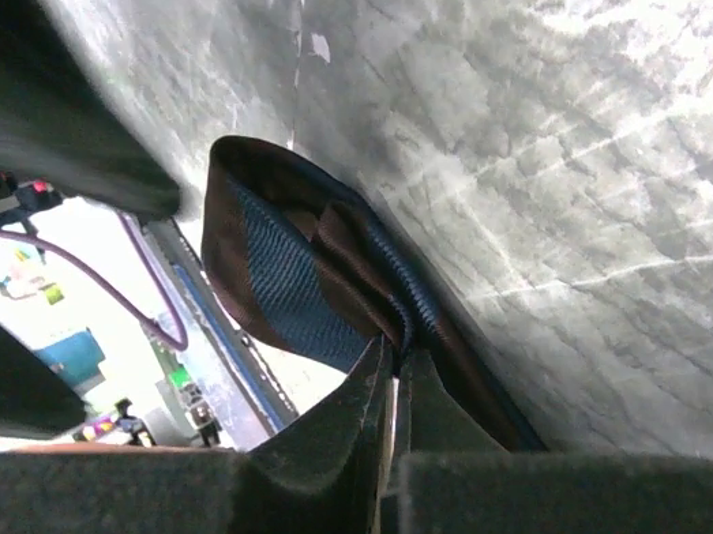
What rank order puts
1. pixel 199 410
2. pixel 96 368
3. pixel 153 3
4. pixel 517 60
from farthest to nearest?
pixel 96 368, pixel 199 410, pixel 153 3, pixel 517 60

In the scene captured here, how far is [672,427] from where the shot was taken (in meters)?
0.092

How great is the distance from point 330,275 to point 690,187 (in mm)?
89

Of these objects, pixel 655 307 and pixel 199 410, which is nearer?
pixel 655 307

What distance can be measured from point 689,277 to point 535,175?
2.9cm

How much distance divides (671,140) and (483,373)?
0.075 meters

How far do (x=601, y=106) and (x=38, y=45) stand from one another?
0.115m

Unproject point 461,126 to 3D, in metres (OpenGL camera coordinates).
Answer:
(0.019, 0.025, -0.105)

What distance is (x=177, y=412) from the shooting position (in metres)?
1.066

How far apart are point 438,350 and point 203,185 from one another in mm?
186

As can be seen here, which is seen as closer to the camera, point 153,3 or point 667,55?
point 667,55

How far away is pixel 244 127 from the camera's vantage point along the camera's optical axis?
20.1 centimetres

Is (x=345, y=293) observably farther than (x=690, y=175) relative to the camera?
Yes

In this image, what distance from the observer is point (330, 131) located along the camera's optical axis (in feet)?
0.492

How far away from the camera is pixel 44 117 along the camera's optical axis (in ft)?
0.371

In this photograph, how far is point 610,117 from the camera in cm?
7.7

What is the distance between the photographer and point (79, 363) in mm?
2651

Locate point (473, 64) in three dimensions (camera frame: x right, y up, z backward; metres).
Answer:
(0.019, 0.033, -0.095)

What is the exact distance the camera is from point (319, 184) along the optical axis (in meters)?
0.151

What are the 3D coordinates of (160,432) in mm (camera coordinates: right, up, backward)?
(-344, -294, -1085)

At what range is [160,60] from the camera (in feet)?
0.823

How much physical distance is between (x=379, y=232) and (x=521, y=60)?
64 millimetres

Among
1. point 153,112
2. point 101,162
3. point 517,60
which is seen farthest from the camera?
point 153,112
